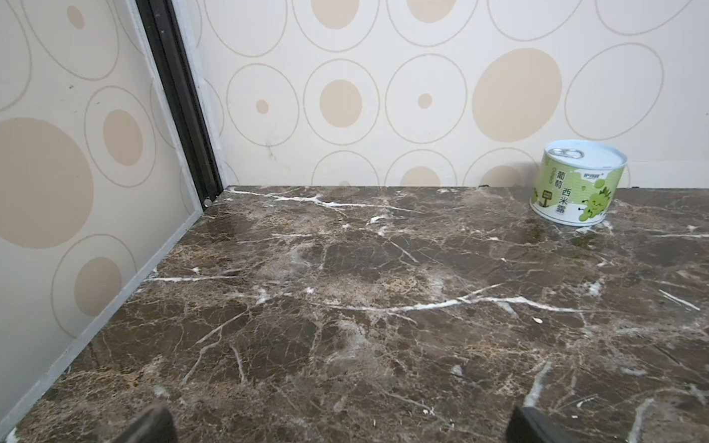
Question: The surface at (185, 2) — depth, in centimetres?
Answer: 42.2

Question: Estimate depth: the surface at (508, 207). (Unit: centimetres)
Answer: 40.7

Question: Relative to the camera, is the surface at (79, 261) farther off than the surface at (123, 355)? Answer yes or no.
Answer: yes

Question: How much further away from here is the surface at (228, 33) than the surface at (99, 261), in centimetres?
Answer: 8.5

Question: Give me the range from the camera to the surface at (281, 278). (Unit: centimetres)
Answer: 32.2

